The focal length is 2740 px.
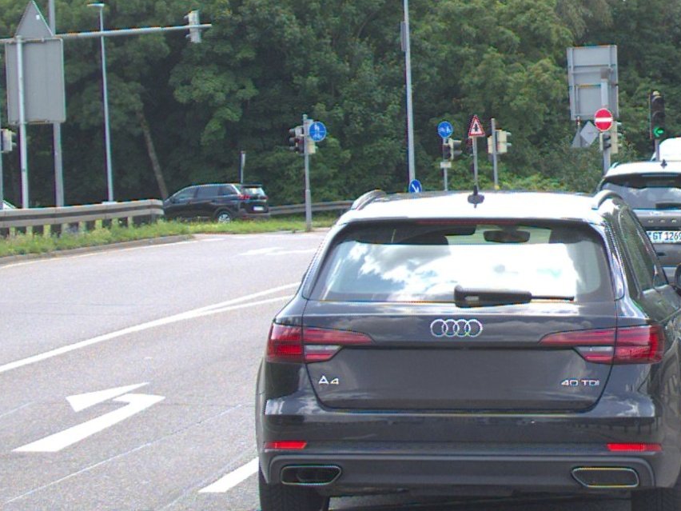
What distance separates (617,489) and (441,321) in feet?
2.98

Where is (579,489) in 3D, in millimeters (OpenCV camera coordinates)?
(890, 863, 10184)

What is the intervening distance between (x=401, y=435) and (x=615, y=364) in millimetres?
848

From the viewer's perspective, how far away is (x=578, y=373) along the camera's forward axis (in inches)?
403

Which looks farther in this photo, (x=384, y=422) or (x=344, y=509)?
(x=344, y=509)

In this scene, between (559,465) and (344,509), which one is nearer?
(559,465)

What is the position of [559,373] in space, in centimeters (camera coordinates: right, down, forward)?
(82, 44, 1032)

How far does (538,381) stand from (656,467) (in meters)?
0.57

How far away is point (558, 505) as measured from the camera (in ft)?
33.6

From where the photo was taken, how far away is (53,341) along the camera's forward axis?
24.4 m

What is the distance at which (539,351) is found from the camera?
1027 centimetres

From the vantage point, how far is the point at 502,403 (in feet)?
33.9

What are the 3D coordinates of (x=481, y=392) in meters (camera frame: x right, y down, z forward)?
(0.53, 0.51, 10.33)

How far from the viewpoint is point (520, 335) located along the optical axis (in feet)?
33.7

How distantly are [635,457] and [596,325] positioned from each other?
20.2 inches

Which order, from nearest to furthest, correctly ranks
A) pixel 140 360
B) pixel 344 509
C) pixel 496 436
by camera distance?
pixel 496 436
pixel 344 509
pixel 140 360

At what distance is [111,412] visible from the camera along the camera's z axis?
58.1ft

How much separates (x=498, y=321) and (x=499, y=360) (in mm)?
147

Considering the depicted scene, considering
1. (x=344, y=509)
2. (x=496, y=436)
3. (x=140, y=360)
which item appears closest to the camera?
(x=496, y=436)

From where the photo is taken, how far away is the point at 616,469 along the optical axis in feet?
33.5

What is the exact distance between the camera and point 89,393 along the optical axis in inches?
758

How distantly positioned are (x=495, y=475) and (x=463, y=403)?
345mm

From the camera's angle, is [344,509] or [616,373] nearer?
[616,373]
